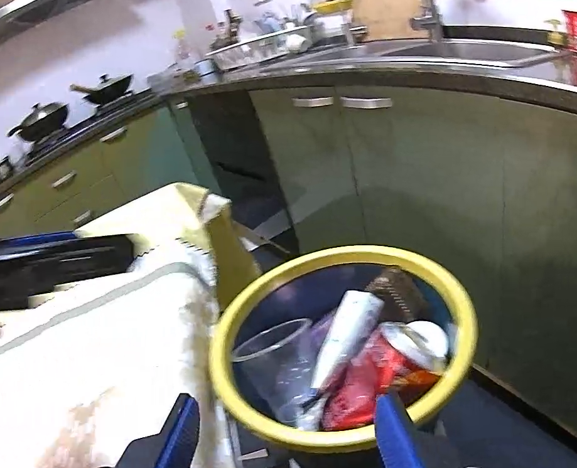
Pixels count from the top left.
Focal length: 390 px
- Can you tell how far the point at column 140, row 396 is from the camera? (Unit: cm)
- 25.4 cm
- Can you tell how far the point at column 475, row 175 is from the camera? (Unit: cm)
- 64.0 cm
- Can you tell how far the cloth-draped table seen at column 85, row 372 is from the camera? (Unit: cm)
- 29.3 cm
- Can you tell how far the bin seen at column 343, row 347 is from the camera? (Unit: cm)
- 32.2 cm
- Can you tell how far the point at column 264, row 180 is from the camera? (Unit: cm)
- 143.0 cm
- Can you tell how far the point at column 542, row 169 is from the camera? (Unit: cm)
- 51.1 cm
